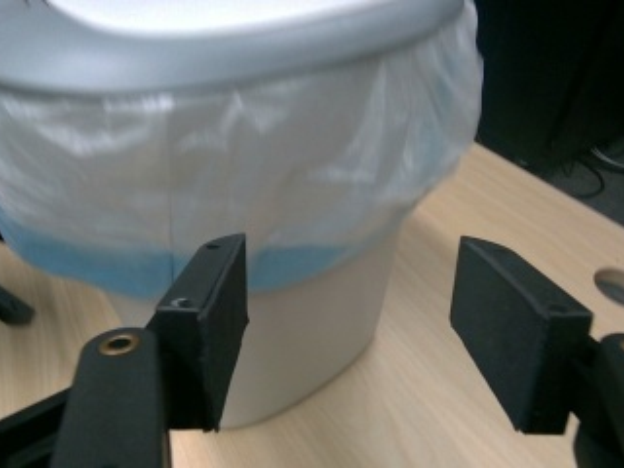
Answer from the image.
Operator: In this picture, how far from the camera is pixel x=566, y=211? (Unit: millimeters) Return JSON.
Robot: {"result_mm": 455}
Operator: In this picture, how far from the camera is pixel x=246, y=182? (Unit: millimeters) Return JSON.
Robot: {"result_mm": 139}
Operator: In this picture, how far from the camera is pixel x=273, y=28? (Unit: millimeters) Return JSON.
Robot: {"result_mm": 128}
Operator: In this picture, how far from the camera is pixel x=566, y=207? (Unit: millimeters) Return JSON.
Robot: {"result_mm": 461}
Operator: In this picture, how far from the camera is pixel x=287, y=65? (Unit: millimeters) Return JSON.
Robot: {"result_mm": 128}
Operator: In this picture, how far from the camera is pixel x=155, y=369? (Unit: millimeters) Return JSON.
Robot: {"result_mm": 60}
